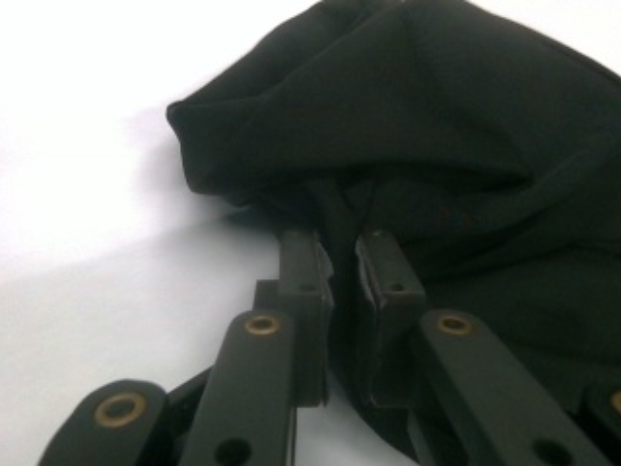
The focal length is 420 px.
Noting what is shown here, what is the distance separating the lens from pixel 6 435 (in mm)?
85

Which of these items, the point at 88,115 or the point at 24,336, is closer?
the point at 24,336

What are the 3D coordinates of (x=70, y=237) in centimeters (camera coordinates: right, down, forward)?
(-6.1, 0.1, 10.5)

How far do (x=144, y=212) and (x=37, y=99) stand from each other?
0.149 ft

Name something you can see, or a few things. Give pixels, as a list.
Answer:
- black garment (464, 146)

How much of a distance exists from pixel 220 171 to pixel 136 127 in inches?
1.86

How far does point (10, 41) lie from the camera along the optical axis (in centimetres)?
12.0

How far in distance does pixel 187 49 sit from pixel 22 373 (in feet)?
0.359

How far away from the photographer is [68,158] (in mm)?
113

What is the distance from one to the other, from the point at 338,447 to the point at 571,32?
0.857ft

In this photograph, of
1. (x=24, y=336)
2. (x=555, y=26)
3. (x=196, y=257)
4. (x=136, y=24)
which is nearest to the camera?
(x=24, y=336)

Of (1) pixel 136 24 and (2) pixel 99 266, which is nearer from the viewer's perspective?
(2) pixel 99 266

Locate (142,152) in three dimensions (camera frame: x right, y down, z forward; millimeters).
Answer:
(-49, -24, 121)

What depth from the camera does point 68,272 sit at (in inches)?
4.00

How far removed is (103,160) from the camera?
0.116 m

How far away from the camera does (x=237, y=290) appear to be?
0.115 metres

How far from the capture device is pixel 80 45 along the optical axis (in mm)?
128

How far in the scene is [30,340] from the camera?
9.3cm
